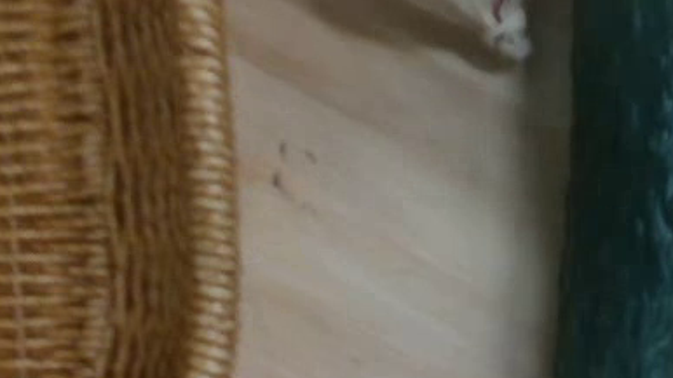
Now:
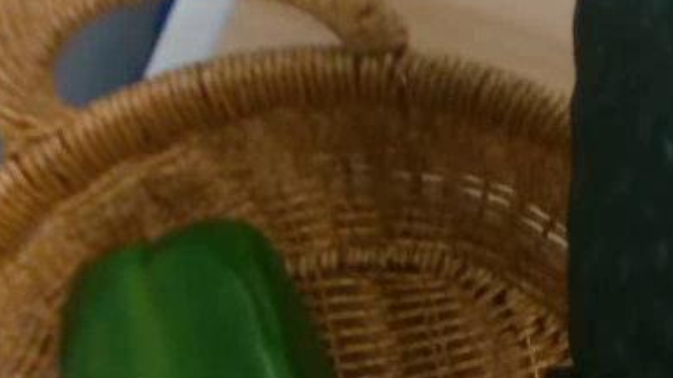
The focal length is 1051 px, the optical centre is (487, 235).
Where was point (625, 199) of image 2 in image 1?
moved
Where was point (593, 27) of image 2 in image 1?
moved
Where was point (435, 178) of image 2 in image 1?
out of view
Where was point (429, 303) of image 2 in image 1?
out of view
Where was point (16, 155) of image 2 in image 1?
out of view
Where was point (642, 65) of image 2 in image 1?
moved
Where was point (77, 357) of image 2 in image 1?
out of view
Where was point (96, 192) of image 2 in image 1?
out of view
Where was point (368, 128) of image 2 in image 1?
out of view
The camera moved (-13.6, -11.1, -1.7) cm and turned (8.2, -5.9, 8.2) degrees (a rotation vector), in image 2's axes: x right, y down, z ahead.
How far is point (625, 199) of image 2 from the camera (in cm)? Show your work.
Match in image 1: it moved, so can't triangulate
Depth: about 14.0 cm
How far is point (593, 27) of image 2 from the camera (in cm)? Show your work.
Match in image 1: it moved, so can't triangulate
Depth: about 14.0 cm
